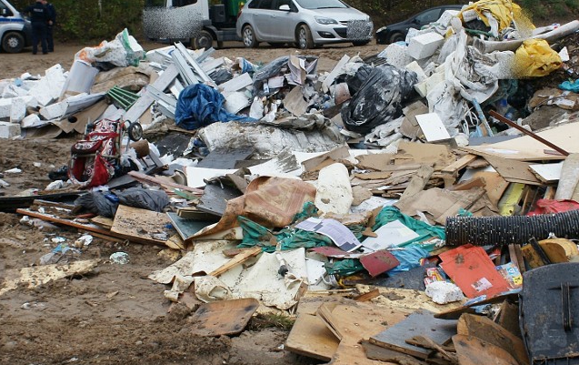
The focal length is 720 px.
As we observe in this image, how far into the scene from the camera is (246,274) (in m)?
5.97

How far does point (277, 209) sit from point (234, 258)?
0.86 meters

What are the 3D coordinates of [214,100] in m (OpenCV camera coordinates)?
(-1.13, -1.24, 10.86)

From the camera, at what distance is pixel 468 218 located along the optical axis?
240 inches

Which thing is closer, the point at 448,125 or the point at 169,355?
the point at 169,355

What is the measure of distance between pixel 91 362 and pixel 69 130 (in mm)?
7754

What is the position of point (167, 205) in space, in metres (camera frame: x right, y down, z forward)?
(-1.29, 0.24, 7.59)

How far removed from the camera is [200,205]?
6978 mm

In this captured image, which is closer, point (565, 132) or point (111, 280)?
point (111, 280)

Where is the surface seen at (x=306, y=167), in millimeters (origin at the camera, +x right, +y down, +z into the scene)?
(206, -185, 8624)

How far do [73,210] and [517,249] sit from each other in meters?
4.42

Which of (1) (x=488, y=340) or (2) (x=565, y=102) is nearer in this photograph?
(1) (x=488, y=340)

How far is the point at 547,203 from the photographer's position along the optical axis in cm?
670

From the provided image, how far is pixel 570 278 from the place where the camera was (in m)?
4.15

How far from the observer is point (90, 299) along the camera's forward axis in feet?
18.8

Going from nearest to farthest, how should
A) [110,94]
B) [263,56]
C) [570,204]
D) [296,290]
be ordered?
[296,290]
[570,204]
[110,94]
[263,56]

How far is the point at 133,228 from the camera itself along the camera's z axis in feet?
22.8

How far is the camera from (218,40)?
63.4 feet

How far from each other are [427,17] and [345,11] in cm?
255

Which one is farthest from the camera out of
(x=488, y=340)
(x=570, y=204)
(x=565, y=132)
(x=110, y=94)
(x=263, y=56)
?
(x=263, y=56)

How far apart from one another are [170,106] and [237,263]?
19.1 feet

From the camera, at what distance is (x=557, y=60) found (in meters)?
10.1

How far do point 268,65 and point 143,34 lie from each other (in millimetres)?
12921
